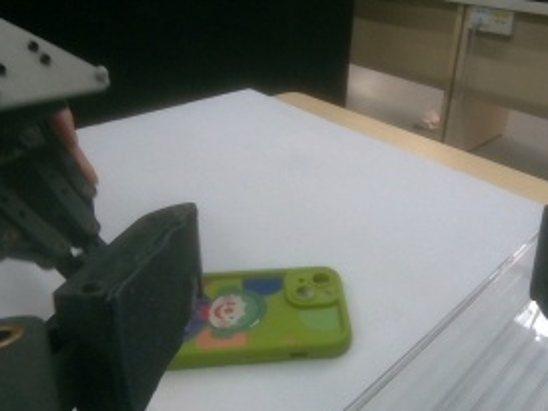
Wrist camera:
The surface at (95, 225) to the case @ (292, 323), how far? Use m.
0.129 m
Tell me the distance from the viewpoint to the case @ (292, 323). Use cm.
28.0 cm
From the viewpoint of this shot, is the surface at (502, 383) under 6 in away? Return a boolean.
False
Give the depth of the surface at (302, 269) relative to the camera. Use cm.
32.2 cm
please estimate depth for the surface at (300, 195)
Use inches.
17.4 in
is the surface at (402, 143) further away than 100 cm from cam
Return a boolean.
False
